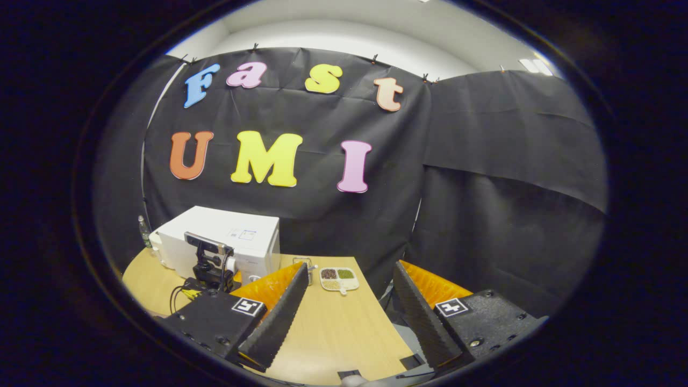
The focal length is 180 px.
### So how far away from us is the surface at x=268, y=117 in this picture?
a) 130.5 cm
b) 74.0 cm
b)

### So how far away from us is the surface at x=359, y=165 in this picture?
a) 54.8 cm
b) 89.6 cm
b)

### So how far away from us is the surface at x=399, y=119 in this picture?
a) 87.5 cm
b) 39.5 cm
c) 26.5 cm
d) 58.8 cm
a)

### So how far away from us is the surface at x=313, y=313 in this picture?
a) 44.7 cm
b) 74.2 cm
a)

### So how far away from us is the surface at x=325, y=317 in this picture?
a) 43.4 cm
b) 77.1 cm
a)

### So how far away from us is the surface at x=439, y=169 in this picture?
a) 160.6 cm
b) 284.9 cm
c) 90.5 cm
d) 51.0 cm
c)

